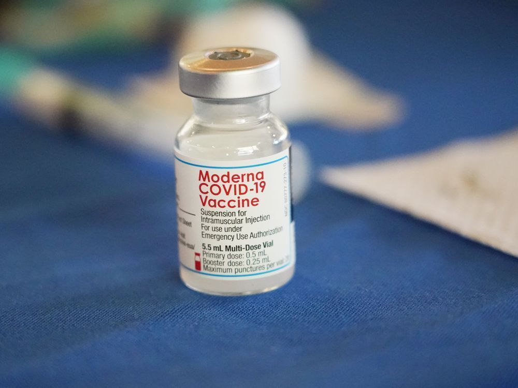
### Which has the bigger maximum extent, the glass vial at pixel (232, 175) or the vial neck?
glass vial

### Give an estimate of the overall length of the silver vial cap. [inches] Digits only.
0.8

### Verify: width of the glass vial at pixel (232, 175) > 0.5 inches?
Yes

### The glass vial at pixel (232, 175) — depth, in inches? Digits only.
8.9

### Depth reading at the silver vial cap, in inches? Digits only.
8.7

